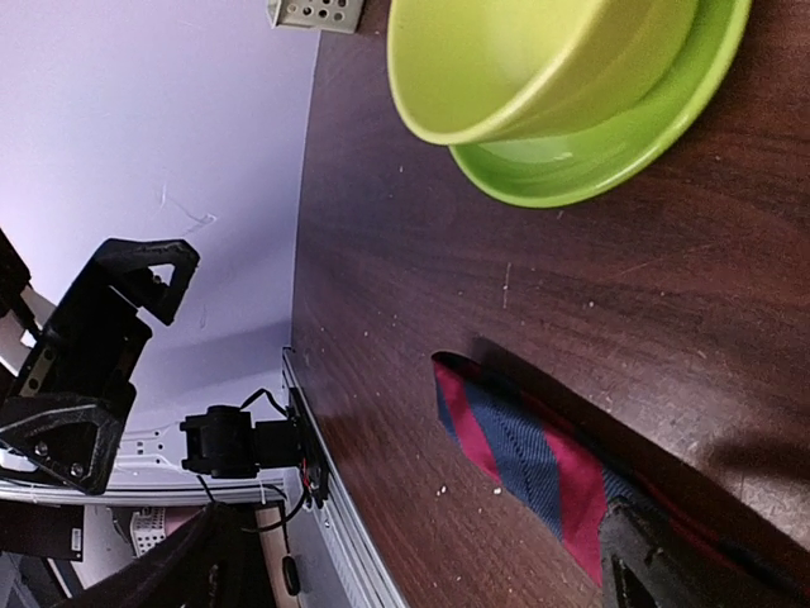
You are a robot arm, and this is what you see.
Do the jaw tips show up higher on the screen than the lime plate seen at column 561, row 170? no
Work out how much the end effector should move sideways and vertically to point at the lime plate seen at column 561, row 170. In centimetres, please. 4.4 to the right / 7.5 up
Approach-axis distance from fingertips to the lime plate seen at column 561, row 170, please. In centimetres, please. 6.7
